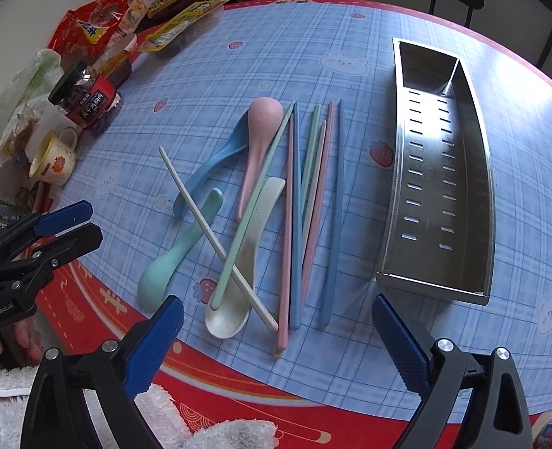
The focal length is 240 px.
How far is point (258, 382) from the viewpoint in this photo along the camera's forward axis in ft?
0.57

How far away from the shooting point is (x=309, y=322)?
0.18m

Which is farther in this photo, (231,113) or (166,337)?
(231,113)

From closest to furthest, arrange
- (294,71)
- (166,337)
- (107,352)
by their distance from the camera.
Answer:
1. (107,352)
2. (166,337)
3. (294,71)

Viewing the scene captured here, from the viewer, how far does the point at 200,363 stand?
0.19 metres

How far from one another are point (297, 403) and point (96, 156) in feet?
1.53

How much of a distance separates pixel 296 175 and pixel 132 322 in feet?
0.79

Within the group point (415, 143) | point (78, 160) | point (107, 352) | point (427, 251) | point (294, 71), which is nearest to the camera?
point (107, 352)

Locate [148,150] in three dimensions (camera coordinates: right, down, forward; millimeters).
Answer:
(-175, -102, 283)

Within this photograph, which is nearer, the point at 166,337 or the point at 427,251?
the point at 166,337

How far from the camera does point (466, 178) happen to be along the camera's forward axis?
177mm

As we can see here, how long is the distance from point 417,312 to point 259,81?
312 mm

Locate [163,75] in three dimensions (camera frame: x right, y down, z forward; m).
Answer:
(-0.204, -0.273, 0.338)

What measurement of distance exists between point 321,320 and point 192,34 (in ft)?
1.72

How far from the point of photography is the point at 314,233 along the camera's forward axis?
19.6cm

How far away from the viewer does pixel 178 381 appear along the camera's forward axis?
0.19m

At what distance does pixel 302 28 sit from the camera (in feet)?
0.96

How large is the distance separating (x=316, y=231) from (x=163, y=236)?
0.523 ft

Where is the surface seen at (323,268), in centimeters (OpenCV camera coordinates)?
(3.9, 3.6, 19.1)

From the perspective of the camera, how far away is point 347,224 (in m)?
0.20

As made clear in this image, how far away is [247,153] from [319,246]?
121 millimetres

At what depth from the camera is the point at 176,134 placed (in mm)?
277

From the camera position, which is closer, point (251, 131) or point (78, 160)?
point (251, 131)
